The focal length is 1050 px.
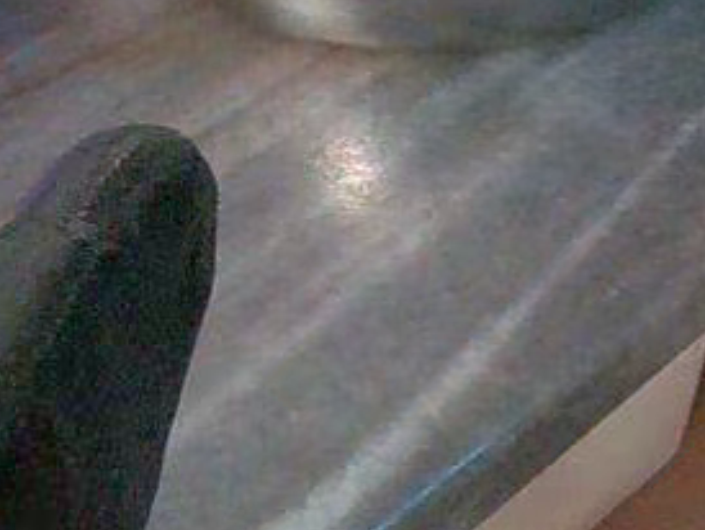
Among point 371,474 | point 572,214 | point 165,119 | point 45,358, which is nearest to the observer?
point 45,358

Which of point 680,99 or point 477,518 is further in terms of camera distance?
point 680,99

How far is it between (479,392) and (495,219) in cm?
3.2

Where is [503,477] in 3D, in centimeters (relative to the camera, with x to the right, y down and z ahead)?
(2.0, 2.8, 14.3)

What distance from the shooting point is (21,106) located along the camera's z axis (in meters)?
0.198

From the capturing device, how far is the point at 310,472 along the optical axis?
139mm

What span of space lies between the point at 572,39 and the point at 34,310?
0.143 m

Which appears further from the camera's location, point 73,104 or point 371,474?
point 73,104

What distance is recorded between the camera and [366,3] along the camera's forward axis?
0.559ft

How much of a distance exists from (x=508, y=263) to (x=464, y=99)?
40 millimetres

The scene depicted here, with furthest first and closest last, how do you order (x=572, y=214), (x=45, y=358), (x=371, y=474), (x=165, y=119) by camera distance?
(x=165, y=119), (x=572, y=214), (x=371, y=474), (x=45, y=358)

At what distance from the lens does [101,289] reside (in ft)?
0.252

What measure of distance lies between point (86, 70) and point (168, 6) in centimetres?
2.4

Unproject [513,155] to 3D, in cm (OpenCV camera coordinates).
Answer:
(2.7, -1.8, 17.3)

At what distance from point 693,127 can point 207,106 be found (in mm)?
87

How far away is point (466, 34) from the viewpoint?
0.182 meters

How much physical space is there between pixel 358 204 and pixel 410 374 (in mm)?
35

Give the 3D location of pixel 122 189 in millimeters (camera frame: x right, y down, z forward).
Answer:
(-18, -6, 86)

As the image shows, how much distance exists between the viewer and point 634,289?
152 millimetres

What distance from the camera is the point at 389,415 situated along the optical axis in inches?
5.61

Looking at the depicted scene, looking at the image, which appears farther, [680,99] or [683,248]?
[680,99]

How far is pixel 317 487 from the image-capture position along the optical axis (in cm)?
13.7

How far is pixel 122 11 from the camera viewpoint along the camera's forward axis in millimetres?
217
